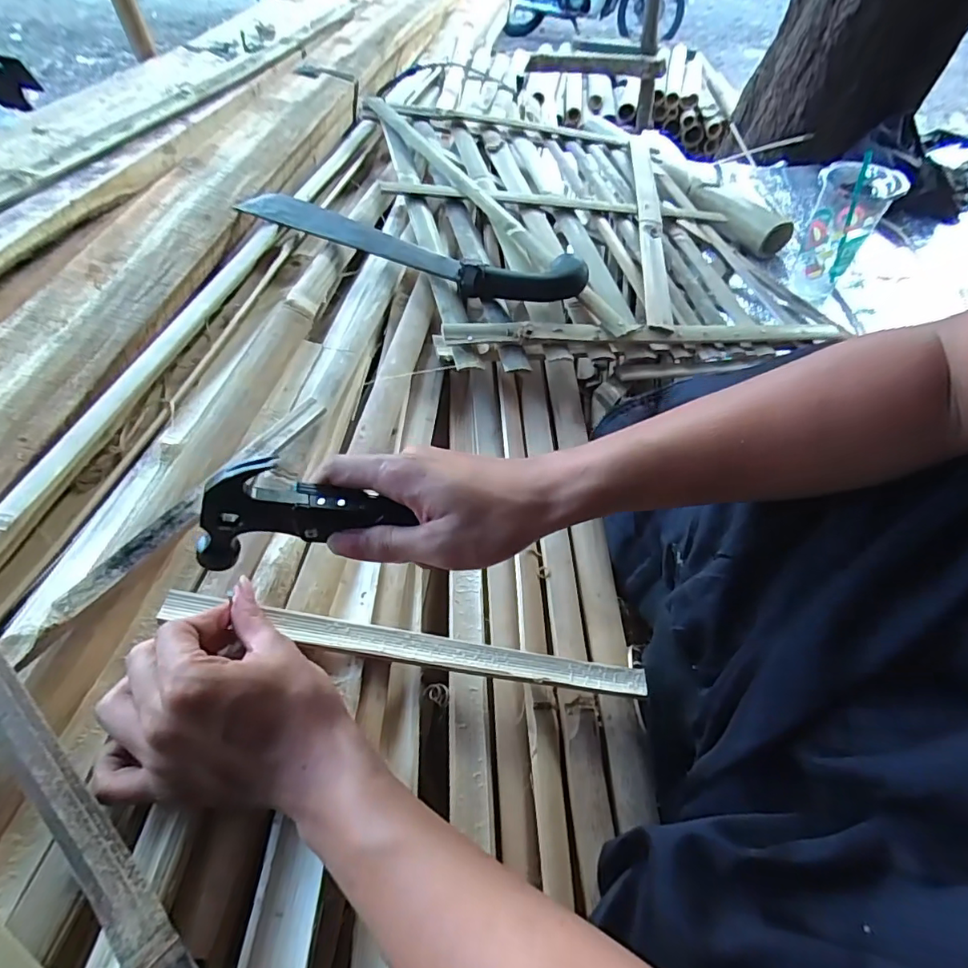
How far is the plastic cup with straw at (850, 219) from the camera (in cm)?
70.2
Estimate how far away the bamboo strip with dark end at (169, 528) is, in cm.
35.2
